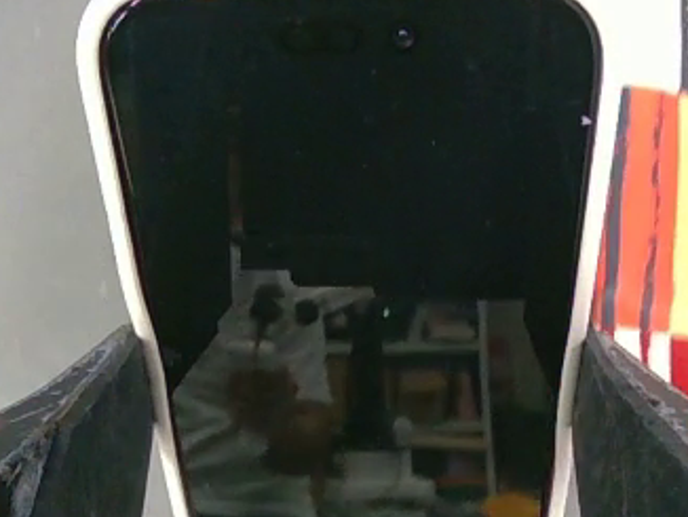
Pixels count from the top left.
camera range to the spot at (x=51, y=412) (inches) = 4
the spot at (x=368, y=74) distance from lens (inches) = 5
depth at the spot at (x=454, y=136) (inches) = 5
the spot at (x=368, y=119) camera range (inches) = 5
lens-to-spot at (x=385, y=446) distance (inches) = 6
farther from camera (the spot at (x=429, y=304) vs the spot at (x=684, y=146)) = spot at (x=684, y=146)
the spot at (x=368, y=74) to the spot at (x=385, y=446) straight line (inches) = 3
